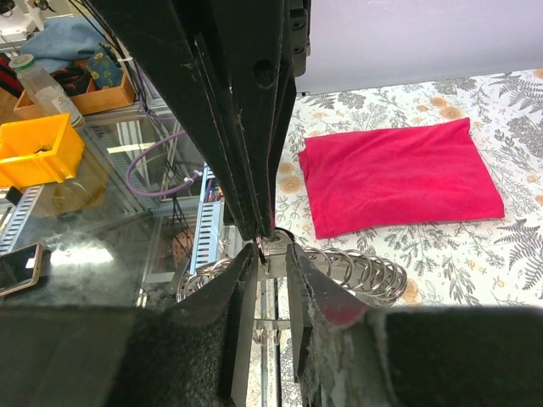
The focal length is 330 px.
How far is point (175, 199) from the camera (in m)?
0.605
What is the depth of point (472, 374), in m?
0.030
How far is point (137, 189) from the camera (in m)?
0.631
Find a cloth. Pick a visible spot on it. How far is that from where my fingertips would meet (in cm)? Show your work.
Where the fingertips would meet: at (272, 248), depth ≈ 14.9 cm
Cloth: at (387, 177), depth ≈ 55.3 cm
Forward = object depth - fingertip depth = 55.3 - 14.9 = 40.4 cm
Right of the fingertips ≈ 18.9 cm
Down from the fingertips ≈ -6.8 cm
Straight-line distance = sqrt(forward^2 + right^2 + down^2) = sqrt(40.4^2 + 18.9^2 + (-6.8)^2) = 45.1 cm
